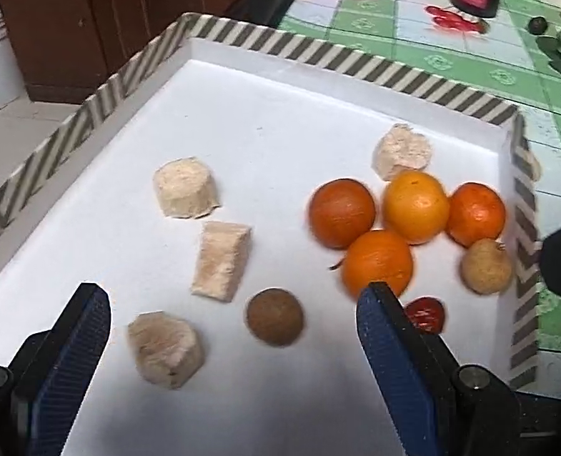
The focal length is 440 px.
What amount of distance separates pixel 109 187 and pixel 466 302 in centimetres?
18.2

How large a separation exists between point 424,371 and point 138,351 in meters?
0.102

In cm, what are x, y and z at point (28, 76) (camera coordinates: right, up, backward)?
(-95.9, 56.3, -141.6)

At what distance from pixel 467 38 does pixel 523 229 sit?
0.813ft

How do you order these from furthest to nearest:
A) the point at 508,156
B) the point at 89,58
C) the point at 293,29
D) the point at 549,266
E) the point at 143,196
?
the point at 89,58, the point at 293,29, the point at 508,156, the point at 143,196, the point at 549,266

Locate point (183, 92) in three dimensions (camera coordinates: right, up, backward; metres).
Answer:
(-0.060, 0.084, -0.260)

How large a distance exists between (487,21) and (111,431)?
18.42 inches

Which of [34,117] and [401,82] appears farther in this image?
[34,117]

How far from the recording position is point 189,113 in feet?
0.821

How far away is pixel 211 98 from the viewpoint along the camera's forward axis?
0.260 meters

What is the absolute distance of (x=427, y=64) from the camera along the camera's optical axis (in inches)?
12.65

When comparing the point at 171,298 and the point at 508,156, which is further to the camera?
the point at 508,156

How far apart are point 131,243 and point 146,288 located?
0.082 ft

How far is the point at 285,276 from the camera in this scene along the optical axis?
19.2 centimetres

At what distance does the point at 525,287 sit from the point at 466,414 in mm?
117

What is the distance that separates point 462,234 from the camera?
0.199m

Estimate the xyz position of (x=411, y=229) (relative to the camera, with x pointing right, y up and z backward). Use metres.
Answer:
(0.059, -0.001, -0.192)

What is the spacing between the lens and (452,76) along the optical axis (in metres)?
0.311

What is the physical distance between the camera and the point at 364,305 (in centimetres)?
11.9

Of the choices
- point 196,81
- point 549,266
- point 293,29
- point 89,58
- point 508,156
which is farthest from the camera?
point 89,58

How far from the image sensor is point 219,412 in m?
0.154

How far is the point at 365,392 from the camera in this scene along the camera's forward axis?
0.162 m

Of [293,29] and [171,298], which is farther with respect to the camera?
[293,29]
